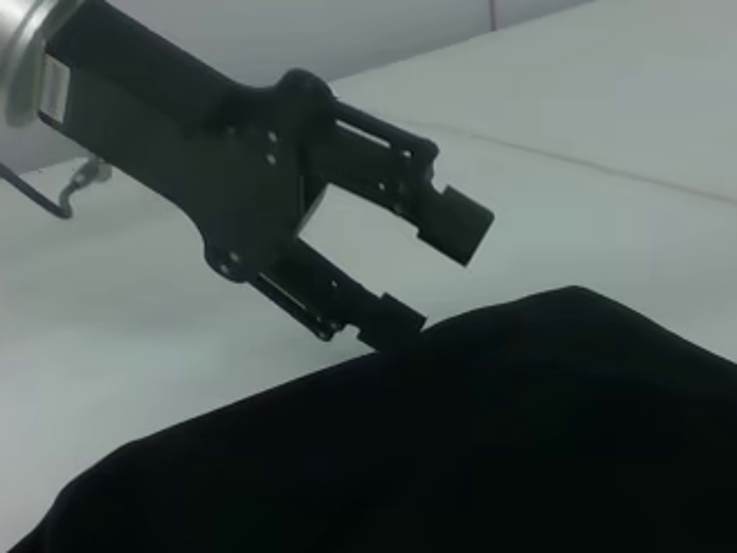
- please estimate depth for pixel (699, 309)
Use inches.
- About 20.4 inches.
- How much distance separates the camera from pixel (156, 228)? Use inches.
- The camera is 28.4 inches from pixel (156, 228).
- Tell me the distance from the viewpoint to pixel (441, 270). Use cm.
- 59.8 centimeters.
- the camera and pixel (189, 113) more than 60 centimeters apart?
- nope
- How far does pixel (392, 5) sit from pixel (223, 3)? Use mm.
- Straight line: 136 millimeters.
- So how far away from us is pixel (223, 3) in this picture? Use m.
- Maybe 0.945 meters.
